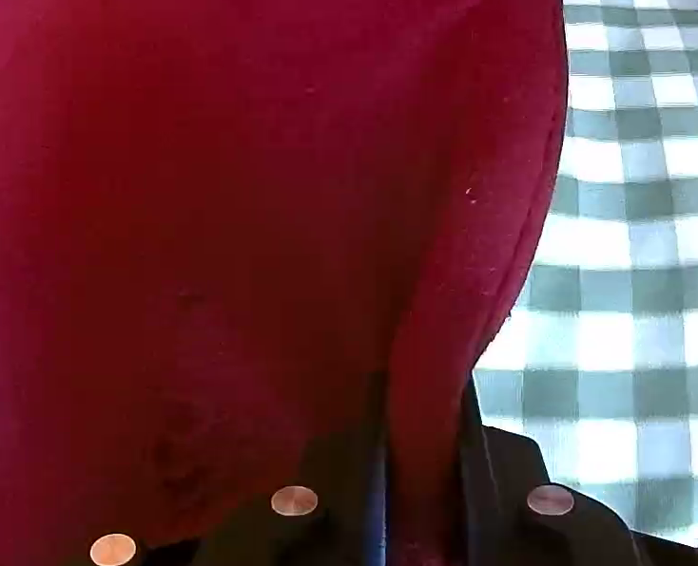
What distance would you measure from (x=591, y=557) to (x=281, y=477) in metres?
0.084

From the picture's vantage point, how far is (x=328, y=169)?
0.569 ft

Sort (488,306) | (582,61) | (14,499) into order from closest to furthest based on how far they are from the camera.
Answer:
(488,306) < (14,499) < (582,61)

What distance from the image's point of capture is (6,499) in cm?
15.3

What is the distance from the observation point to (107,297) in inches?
6.88

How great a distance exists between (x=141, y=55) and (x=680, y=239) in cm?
21.4

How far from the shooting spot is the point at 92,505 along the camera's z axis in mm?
146

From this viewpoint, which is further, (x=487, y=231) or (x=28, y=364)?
(x=28, y=364)

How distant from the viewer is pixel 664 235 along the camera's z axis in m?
0.146

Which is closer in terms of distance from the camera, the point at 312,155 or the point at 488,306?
the point at 488,306

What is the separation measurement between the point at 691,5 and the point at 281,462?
217 mm

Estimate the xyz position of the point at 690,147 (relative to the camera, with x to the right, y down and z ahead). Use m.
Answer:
(0.103, -0.041, 0.155)

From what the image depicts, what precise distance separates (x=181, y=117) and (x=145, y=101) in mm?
23

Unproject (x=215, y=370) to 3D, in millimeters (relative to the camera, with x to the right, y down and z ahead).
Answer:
(-36, 23, 154)

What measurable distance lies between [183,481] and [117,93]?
0.509 feet

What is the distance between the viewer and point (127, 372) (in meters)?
0.161

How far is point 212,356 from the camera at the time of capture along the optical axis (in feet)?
0.512

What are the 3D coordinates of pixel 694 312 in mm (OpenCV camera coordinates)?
(89, 9, 135)

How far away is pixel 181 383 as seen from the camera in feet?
0.510

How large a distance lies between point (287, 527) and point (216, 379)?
0.079 metres

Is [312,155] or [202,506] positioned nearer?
[202,506]

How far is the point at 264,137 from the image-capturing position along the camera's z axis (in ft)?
0.607

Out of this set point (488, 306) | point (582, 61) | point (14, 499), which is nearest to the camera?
point (488, 306)
